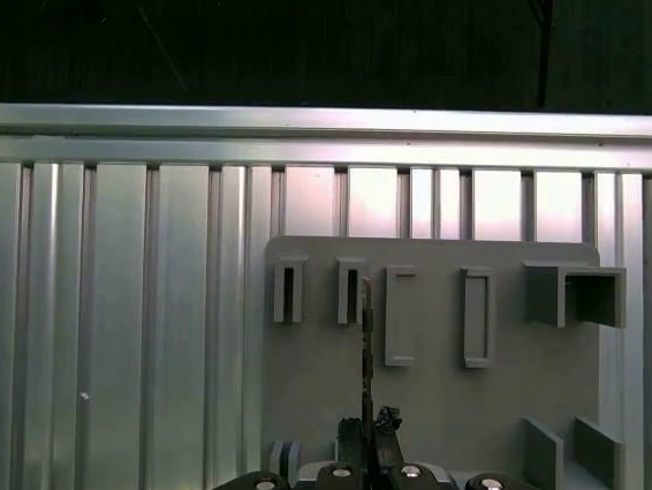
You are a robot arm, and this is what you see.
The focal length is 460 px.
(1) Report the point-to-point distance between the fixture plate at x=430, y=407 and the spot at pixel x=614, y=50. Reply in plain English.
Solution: 121.6 centimetres
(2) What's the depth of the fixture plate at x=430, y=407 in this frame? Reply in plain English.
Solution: The depth is 27.7 centimetres.
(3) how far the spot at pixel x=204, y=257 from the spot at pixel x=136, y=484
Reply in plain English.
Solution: I get 14.6 centimetres.
